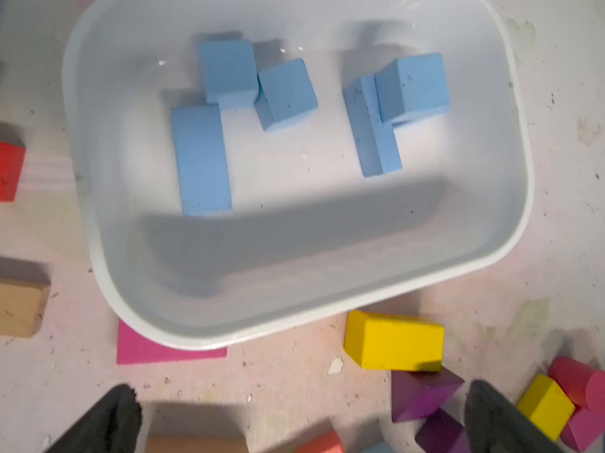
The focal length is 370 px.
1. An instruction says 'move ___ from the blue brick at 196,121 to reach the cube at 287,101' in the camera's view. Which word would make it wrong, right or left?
Left.
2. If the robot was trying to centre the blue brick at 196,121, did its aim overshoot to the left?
No.
